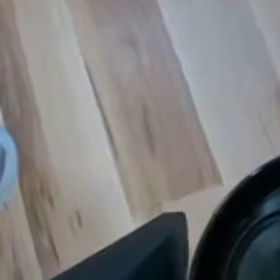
Operator: How far is the surface at [2, 144] to the surface at [53, 178], in centimeters?
Robot: 2.7 centimeters
Operator: Looking at this photo, what's the depth of the surface at [48, 15], in centimeters?
Robot: 29.6 centimeters
Operator: the depth at the surface at [257, 118], in centimeters?
Robot: 25.4 centimeters
Operator: In this image, which is closer: the surface at [214, 249] or the surface at [93, 78]?
Robot: the surface at [214, 249]
